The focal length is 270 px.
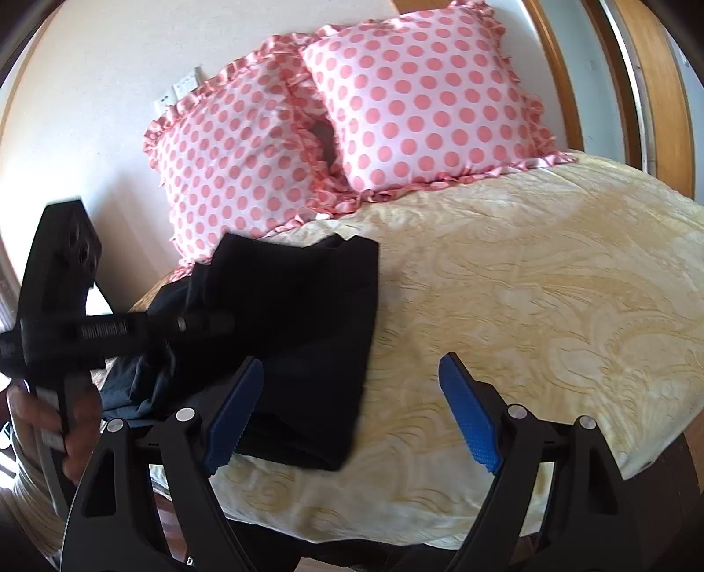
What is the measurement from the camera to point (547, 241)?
0.636 ft

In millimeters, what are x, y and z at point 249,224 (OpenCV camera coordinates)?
(-205, -126, 513)

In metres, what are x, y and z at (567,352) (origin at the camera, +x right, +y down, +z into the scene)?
(0.119, 0.036, 0.111)

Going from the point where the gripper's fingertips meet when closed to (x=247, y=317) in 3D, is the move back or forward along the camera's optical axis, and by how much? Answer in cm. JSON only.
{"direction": "forward", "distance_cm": 4.1}

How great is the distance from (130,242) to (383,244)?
3.108ft

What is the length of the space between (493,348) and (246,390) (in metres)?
0.129

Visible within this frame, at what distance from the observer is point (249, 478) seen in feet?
0.385

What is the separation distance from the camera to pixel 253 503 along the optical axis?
0.339ft

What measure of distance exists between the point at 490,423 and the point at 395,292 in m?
0.159

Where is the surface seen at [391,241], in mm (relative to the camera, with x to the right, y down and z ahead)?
(45, -50, 297)

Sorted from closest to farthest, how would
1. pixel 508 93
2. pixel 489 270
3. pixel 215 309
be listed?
1. pixel 215 309
2. pixel 489 270
3. pixel 508 93

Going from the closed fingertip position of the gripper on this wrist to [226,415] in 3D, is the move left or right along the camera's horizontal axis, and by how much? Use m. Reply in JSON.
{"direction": "left", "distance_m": 0.040}

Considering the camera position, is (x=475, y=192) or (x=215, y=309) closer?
(x=215, y=309)

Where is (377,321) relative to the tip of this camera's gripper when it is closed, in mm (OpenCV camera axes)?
(18, -11, 69)

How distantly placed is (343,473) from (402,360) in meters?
0.075

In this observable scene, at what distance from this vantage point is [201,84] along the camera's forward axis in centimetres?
46.1

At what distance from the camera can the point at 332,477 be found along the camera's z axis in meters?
0.109

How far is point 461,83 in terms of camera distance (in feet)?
1.057

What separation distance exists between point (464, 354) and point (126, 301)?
1254mm

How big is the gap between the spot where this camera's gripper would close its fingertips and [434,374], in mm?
48

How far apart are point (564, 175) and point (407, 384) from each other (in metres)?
0.388

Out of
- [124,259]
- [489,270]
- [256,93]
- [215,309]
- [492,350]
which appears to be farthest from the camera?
[124,259]

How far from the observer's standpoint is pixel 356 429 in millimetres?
129

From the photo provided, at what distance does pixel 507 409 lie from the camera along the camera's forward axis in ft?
0.220

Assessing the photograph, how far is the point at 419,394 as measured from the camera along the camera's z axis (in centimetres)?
13.3

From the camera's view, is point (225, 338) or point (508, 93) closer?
point (225, 338)

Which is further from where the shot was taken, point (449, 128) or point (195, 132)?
point (195, 132)
